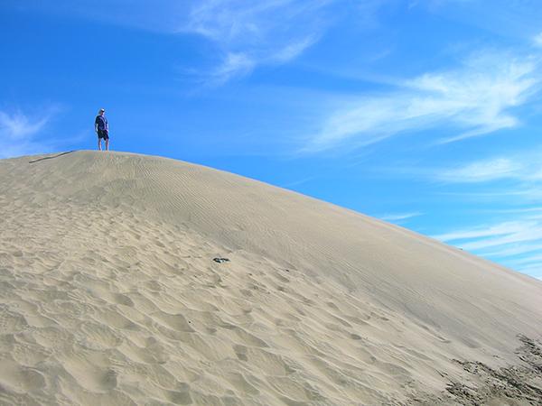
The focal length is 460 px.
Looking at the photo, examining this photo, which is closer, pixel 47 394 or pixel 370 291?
pixel 47 394

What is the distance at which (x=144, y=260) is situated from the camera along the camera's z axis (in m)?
6.52

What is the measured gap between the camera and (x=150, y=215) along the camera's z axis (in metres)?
9.80

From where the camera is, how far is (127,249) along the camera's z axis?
273 inches

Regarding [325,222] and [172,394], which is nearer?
[172,394]

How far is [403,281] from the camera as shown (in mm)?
8031

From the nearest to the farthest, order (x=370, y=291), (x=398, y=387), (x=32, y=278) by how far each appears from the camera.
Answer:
1. (x=398, y=387)
2. (x=32, y=278)
3. (x=370, y=291)

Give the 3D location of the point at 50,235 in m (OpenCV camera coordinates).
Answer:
(-3.57, 0.52, 7.36)

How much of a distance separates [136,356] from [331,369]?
172 centimetres

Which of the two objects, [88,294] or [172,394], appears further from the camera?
[88,294]

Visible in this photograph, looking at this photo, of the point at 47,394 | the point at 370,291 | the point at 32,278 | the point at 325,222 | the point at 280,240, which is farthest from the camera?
the point at 325,222

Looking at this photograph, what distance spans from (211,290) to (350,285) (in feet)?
8.86

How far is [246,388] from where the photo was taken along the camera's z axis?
3525mm

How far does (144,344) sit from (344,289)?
4.02m

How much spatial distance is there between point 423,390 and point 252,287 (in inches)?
107

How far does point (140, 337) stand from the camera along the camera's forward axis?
4012 mm

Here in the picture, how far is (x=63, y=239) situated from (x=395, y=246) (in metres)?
6.87

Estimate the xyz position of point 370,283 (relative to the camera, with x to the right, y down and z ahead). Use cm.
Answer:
(169, 137, 768)

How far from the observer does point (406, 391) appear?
13.2 ft

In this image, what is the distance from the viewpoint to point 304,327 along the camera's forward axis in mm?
5094

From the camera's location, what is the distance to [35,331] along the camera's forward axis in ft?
12.4

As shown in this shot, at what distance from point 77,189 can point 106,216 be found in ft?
8.67

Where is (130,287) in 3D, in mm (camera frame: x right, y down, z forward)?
(-1611, 969, 5219)
